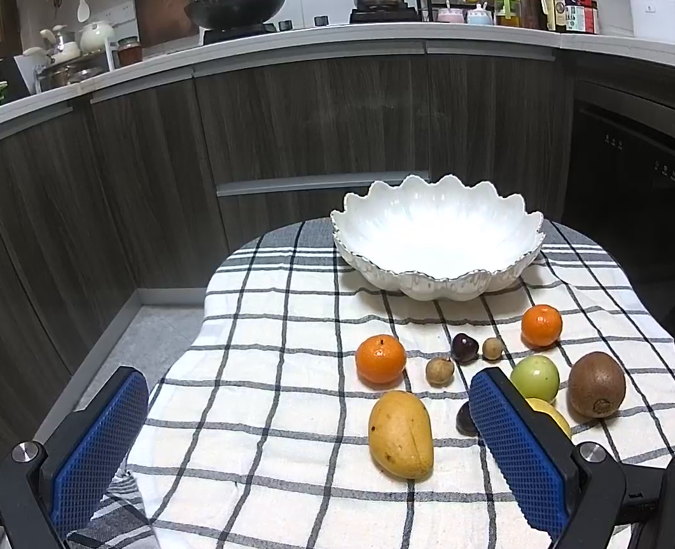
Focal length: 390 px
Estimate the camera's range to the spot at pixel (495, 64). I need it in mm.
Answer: 829mm
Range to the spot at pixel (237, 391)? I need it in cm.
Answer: 35.8cm
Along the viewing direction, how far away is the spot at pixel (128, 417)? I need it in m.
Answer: 0.087m
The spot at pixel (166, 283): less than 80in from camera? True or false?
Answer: true
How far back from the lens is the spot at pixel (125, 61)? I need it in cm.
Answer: 120.1cm
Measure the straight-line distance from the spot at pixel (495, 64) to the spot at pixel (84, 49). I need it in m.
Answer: 1.507m
